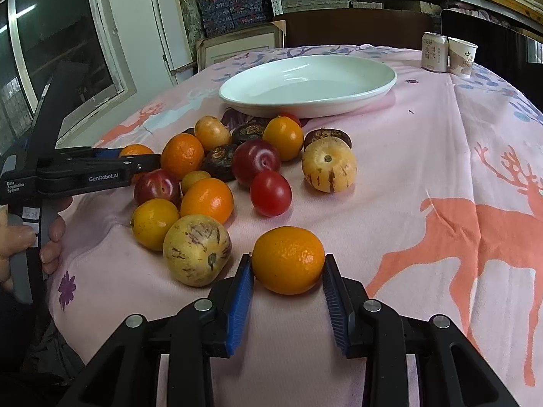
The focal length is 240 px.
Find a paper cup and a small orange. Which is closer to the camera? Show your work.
Paper cup: pixel (461, 51), depth ~ 32.0 cm
Small orange: pixel (288, 255), depth ~ 10.5 cm
Compare the depths: 10.5 < 32.0
Closer to the camera: small orange
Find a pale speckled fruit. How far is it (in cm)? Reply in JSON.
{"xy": [196, 245], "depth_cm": 11.3}
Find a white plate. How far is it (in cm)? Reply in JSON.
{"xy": [305, 85], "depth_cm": 34.2}
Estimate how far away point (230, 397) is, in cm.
7.4
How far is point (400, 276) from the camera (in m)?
0.112
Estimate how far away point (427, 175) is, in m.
0.168
